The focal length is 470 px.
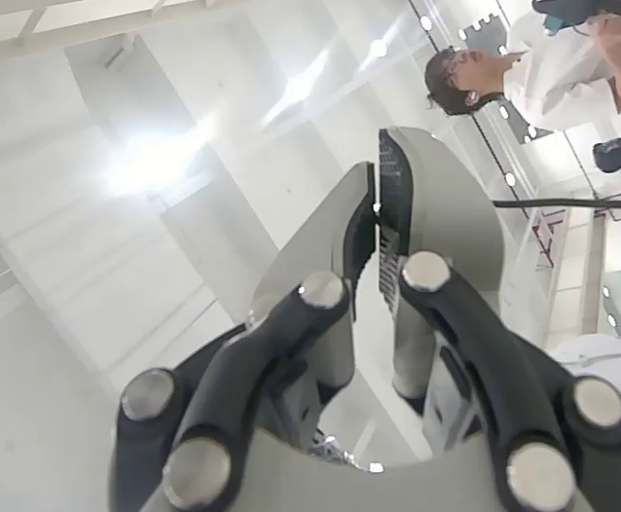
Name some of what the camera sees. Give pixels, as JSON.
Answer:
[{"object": "zip tie", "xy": [602, 203]}]

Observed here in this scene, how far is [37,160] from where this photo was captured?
2.824 m

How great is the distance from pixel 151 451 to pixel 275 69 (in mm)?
4583

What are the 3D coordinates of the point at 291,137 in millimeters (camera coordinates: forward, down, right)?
(4349, -1097, -100)

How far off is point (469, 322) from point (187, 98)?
4040mm

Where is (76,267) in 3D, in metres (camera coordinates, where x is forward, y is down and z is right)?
(2.926, 0.067, -1.333)

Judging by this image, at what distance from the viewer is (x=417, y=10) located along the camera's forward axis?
18.771ft

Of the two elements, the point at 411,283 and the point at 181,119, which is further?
the point at 181,119

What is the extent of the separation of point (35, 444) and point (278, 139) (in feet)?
9.203

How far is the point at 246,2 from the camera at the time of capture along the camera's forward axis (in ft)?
13.530

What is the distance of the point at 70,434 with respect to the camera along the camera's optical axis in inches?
117.64

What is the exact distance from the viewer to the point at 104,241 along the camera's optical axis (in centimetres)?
301.3

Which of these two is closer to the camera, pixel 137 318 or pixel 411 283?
pixel 411 283

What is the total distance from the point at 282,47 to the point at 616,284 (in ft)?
15.245

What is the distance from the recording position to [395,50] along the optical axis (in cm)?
547.0

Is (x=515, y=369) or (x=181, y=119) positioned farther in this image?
(x=181, y=119)

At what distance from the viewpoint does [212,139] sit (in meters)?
3.898

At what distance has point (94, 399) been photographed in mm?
3064
